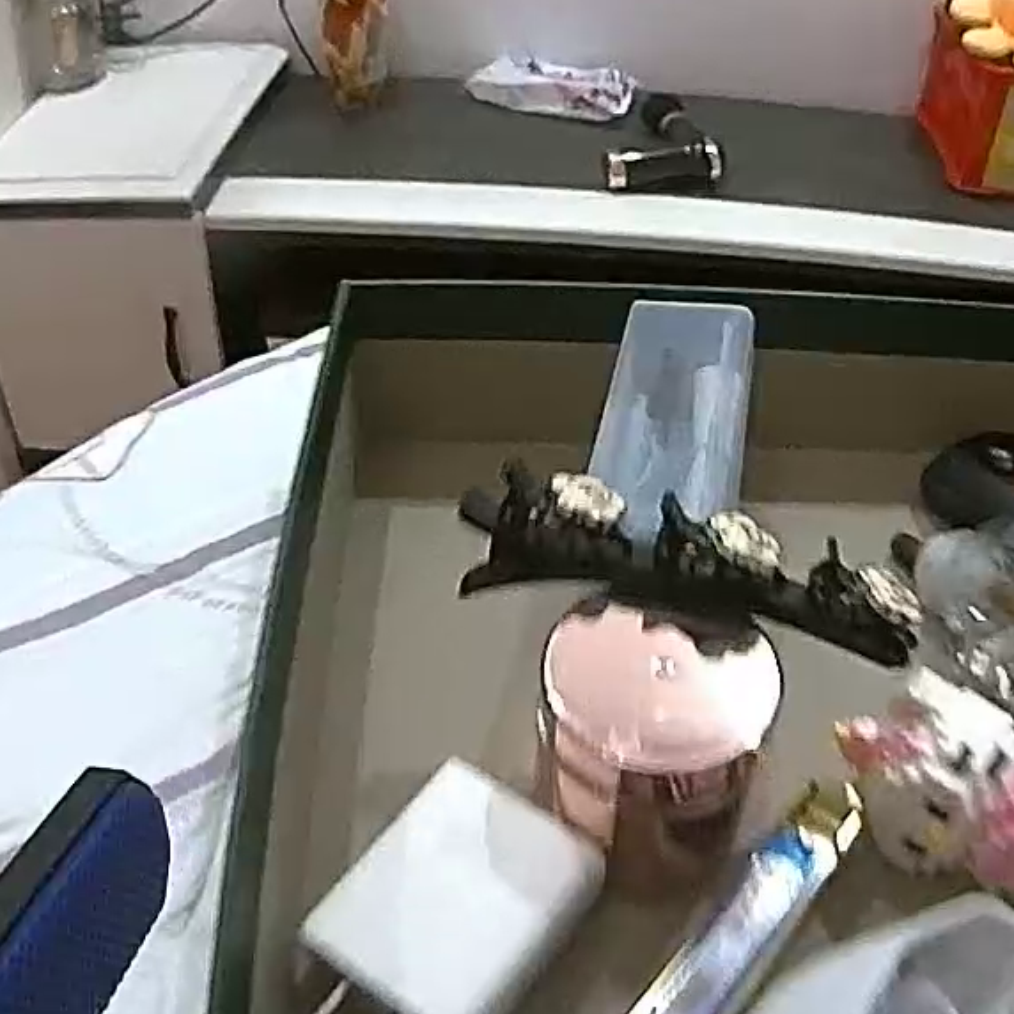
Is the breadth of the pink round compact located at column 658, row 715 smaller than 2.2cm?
no

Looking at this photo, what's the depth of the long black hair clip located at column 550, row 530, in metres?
0.212m

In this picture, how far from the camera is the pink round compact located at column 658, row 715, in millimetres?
194mm

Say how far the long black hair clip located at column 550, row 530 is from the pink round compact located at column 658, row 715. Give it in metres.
0.042m

